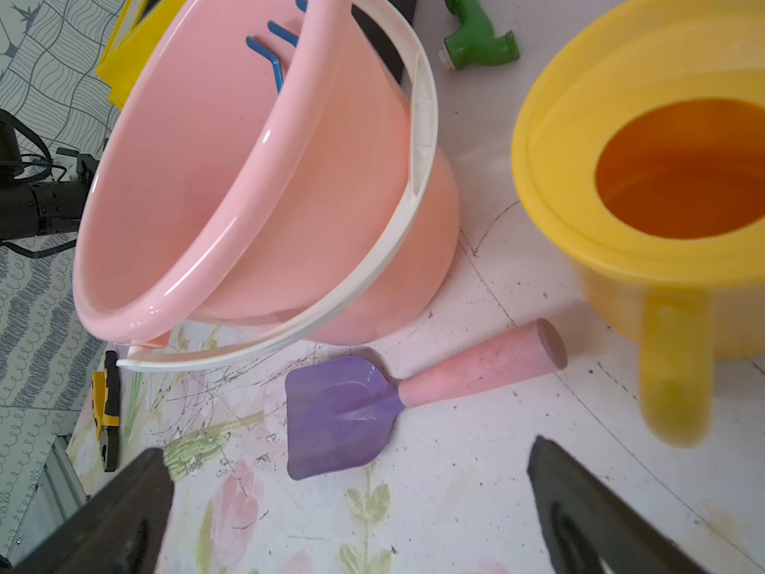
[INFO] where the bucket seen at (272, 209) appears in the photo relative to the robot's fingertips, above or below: above
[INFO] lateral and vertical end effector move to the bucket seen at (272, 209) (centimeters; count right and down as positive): -3, -4
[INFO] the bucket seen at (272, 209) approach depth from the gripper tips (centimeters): 6
